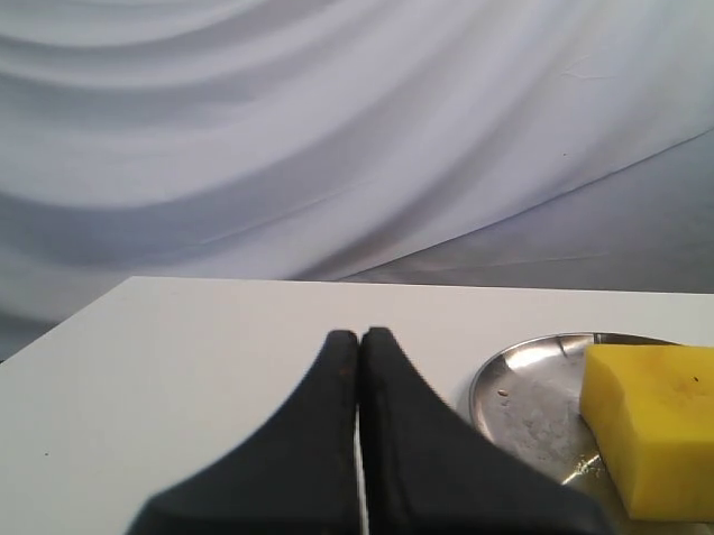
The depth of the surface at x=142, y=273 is 49.6in.
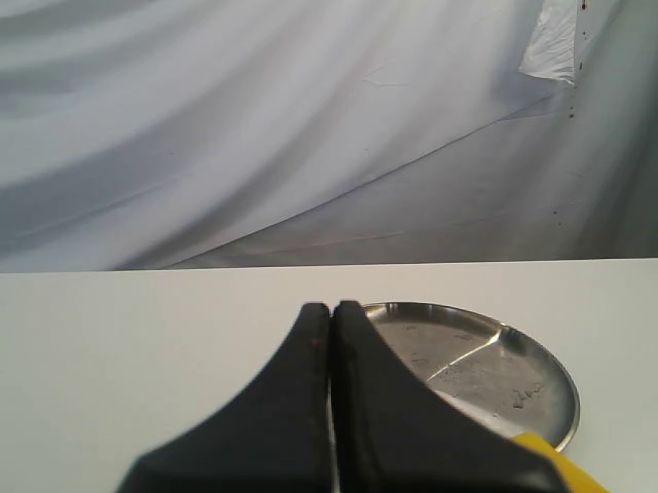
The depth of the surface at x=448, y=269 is 28.3in.
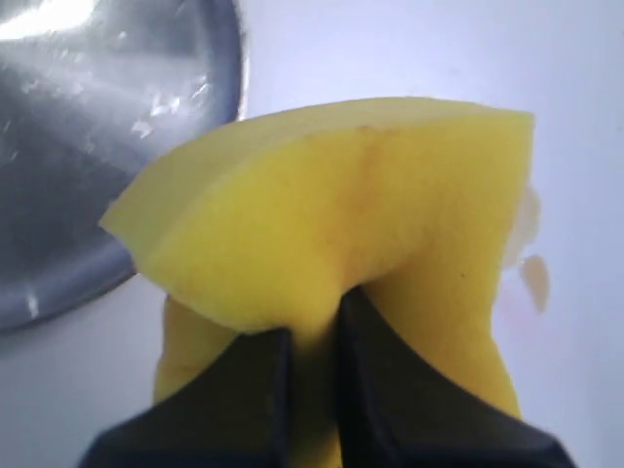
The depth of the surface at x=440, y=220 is 5.0in.
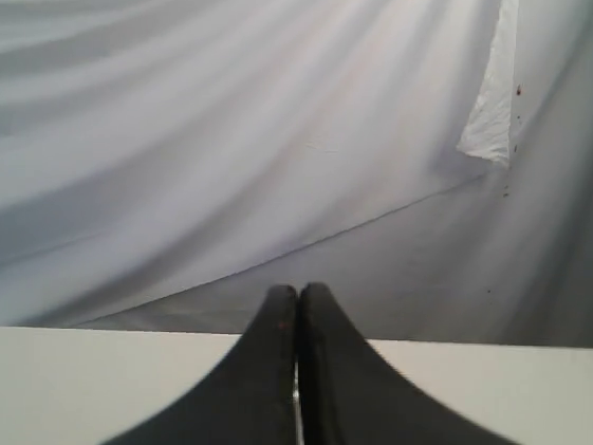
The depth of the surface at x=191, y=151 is 44.4in.
